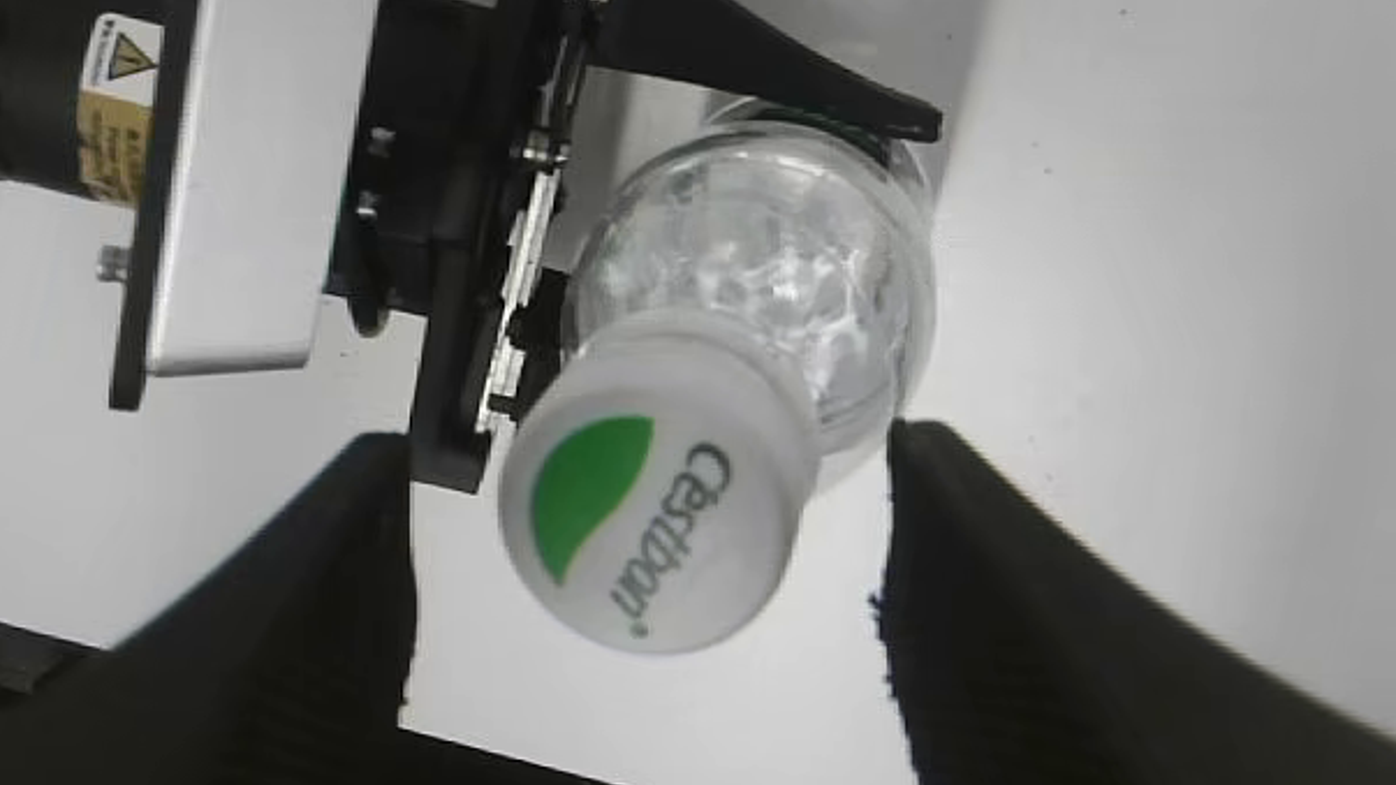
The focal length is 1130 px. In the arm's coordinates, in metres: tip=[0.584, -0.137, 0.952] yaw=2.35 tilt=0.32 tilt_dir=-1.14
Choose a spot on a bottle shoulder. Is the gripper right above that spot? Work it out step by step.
Bottle shoulder: at (809, 267)
Going straight down, the gripper lands at: (650, 519)
Error right in the image ≈ 0.010 m
Error up in the image ≈ 0.016 m
Image right, in the arm's axes = (cos(yaw), sin(yaw)) = (cos(2.35), sin(2.35)) = (-0.703, 0.711)
Image up, in the arm's axes = (-sin(yaw), cos(yaw)) = (-0.711, -0.703)
Move = error right · image right + error up · image up = 0.010 · (-0.703, 0.711) + 0.016 · (-0.711, -0.703) = (-0.018, -0.004) m
Target = tip + move = (0.584, -0.137) + (-0.018, -0.004) = (0.566, -0.141) m
Length of the move = √((-0.018)² + (-0.004)²) = 0.018 m
Lined up (within 0.02 m)? 0.018 < 0.02, so yes
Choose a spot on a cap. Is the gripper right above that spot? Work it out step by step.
Cap: at (656, 515)
Going straight down, the gripper lands at: (650, 519)
Error right in the image ≈ 0.004 m
Error up in the image ≈ 0.007 m
Image right, in the arm's axes = (cos(yaw), sin(yaw)) = (cos(2.35), sin(2.35)) = (-0.703, 0.711)
Image up, in the arm's axes = (-sin(yaw), cos(yaw)) = (-0.711, -0.703)
Move = error right · image right + error up · image up = 0.004 · (-0.703, 0.711) + 0.007 · (-0.711, -0.703) = (-0.008, -0.002) m
Target = tip + move = (0.584, -0.137) + (-0.008, -0.002) = (0.576, -0.139) m
Length of the move = √((-0.008)² + (-0.002)²) = 0.008 m
Lined up (within 0.02 m)? 0.008 < 0.02, so yes
